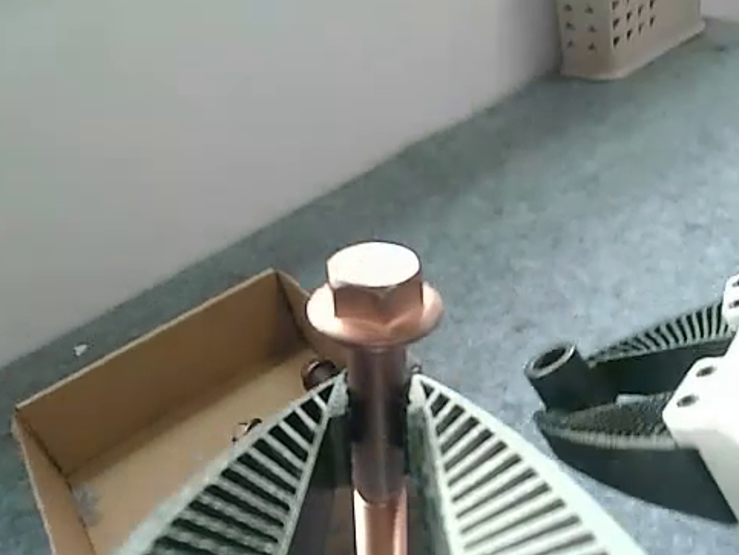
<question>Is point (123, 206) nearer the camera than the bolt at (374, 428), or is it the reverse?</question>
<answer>The bolt at (374, 428), I think.</answer>
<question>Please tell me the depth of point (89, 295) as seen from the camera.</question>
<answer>Roughly 49.7 cm from the viewpoint.</answer>
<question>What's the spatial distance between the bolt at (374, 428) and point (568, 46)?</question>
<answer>I get 60.0 cm.</answer>
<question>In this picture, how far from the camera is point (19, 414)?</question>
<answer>Maybe 34.2 cm.</answer>
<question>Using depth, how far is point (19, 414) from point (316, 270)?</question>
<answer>They're about 20.2 cm apart.</answer>
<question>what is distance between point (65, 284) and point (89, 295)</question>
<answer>About 1.8 cm, straight-line.</answer>
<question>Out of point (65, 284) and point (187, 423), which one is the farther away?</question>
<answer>Looks like point (65, 284).</answer>
